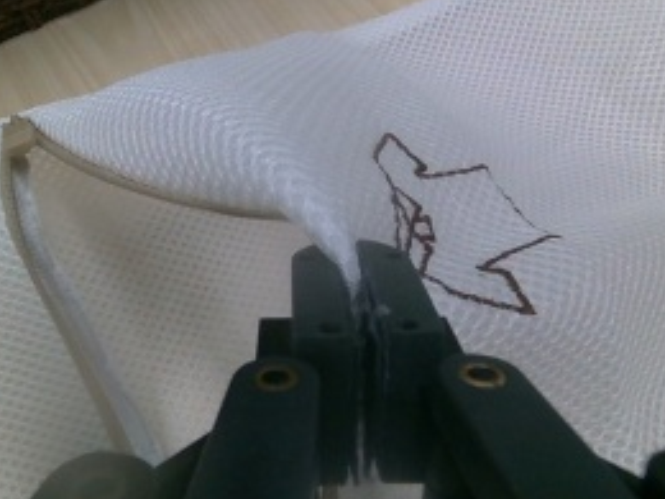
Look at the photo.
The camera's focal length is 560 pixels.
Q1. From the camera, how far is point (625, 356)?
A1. 20.2 centimetres

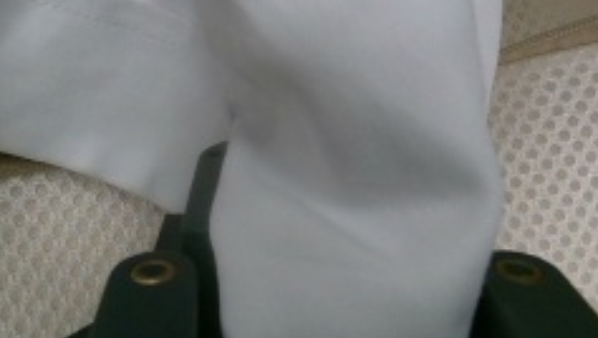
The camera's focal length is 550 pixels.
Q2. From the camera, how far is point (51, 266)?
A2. 11.2 centimetres

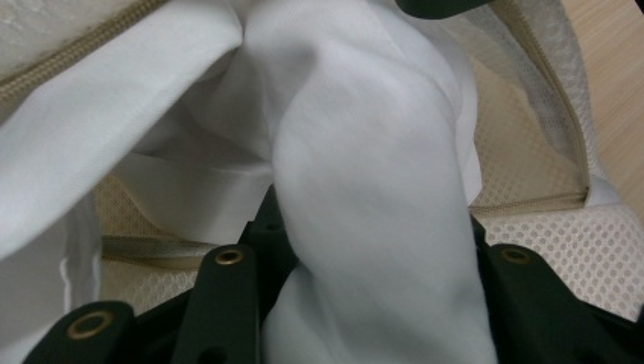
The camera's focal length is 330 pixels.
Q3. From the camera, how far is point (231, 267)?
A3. 6.6 centimetres

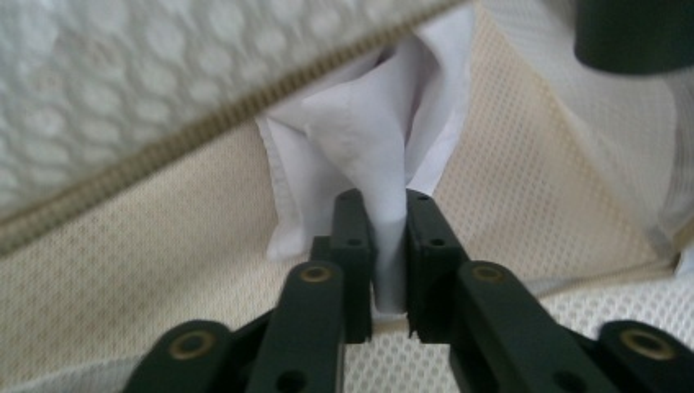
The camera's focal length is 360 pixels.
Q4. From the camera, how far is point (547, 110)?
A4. 17.1 centimetres

